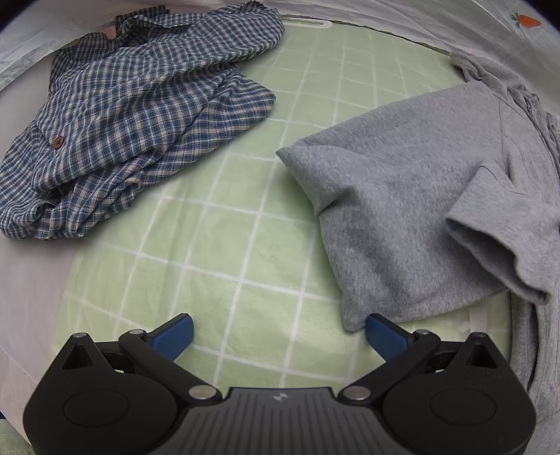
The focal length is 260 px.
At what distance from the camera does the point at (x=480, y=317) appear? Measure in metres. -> 0.151 metres.
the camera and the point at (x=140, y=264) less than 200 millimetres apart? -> Yes.
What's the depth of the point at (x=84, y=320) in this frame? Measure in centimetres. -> 14.9 centimetres.
